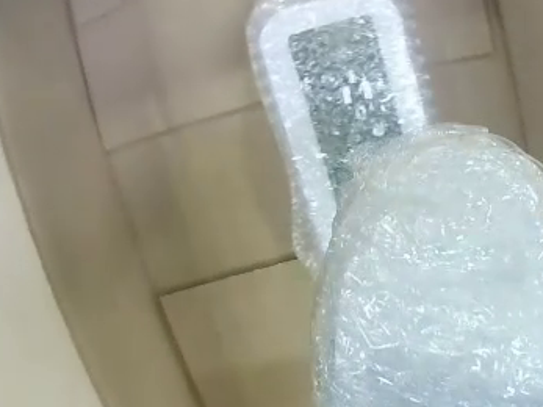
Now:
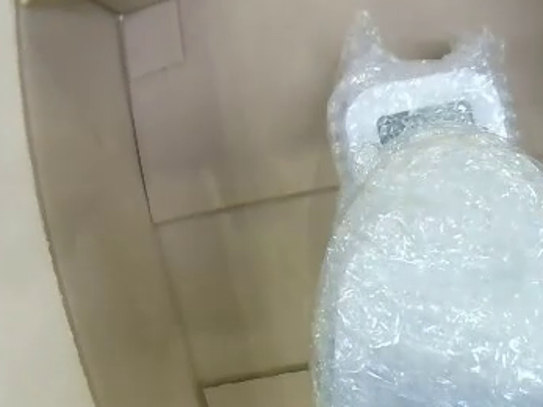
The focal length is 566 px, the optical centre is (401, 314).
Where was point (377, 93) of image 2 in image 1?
[287, 14]
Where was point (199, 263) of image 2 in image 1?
[147, 183]
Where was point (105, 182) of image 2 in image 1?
[57, 117]
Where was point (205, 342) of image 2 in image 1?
[157, 253]
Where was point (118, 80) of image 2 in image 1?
[64, 28]
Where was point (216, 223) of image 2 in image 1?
[159, 145]
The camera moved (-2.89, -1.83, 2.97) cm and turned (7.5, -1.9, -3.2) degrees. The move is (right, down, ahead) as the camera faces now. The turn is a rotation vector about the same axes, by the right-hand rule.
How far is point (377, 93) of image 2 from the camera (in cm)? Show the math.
In image 1: (287, 14)
Lens distortion: too large to triangulate
Depth ≈ 22.8 cm
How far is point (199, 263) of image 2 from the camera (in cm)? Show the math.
In image 1: (147, 183)
Lens distortion: too large to triangulate
Depth ≈ 29.7 cm
